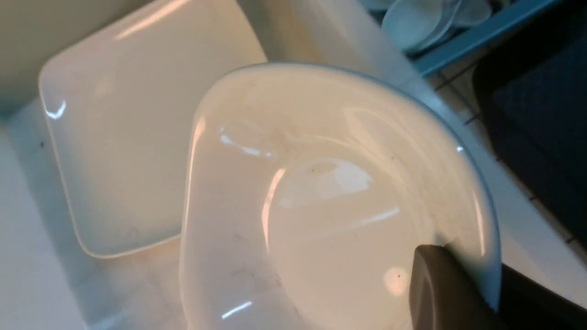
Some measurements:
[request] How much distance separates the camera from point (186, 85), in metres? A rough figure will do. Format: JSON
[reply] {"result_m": 0.42}
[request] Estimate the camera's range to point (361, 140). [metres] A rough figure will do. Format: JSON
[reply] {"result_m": 0.13}
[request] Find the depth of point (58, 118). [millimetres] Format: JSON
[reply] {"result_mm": 441}
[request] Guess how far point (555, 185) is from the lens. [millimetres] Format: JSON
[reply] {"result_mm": 310}
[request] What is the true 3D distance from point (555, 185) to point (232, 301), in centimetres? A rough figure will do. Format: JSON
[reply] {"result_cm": 27}
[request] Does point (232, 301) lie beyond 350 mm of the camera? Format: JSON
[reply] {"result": false}
